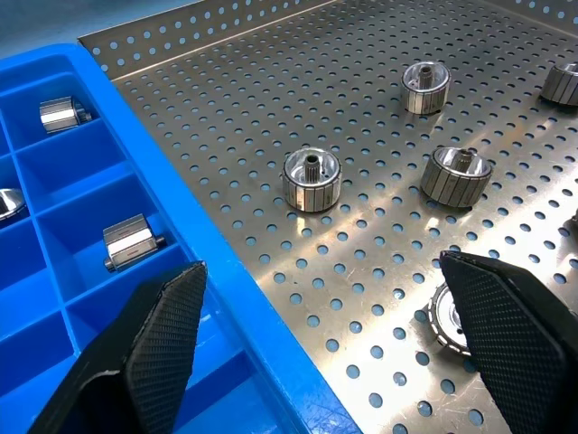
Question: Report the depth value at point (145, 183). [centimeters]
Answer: 15.6 cm

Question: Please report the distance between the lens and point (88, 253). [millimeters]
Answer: 199 mm

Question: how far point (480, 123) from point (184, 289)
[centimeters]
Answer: 30.3 cm

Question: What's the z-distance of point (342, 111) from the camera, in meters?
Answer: 0.322 m

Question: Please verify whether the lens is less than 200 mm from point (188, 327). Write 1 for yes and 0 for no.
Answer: 1

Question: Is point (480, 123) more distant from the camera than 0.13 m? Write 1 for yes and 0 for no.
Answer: 1

